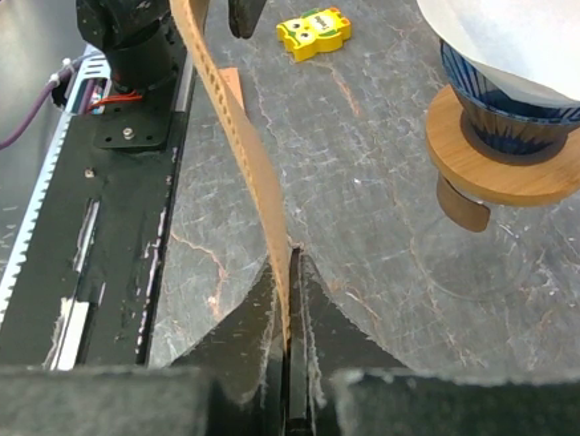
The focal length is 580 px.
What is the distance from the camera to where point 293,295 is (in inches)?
4.44

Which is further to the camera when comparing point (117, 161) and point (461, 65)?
point (117, 161)

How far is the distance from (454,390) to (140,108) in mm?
567

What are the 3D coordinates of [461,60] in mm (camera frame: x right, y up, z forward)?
(82, 75, 269)

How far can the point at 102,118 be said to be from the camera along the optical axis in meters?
0.56

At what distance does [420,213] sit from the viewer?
478 mm

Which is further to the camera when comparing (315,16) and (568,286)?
(315,16)

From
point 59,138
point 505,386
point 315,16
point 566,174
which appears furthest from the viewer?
point 315,16

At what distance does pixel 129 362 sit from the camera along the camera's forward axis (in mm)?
425

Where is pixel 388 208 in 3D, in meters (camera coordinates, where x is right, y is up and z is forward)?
(0.083, 0.009, 0.483)

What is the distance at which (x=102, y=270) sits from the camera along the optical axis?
0.47 m

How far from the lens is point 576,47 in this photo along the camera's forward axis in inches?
9.17

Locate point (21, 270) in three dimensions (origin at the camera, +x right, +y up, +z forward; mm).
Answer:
(-221, -43, 476)

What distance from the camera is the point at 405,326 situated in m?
0.42

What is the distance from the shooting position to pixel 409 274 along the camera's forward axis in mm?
446

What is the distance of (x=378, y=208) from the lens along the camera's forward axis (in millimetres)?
484

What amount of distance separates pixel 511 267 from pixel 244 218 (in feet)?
0.72

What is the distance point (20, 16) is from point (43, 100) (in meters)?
0.17

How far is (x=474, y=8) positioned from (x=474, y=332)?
0.794 ft

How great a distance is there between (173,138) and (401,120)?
218 mm

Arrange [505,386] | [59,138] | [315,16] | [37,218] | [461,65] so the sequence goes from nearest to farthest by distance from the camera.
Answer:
[505,386] → [461,65] → [37,218] → [59,138] → [315,16]

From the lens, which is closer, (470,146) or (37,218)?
(470,146)

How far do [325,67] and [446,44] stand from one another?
13.57 inches
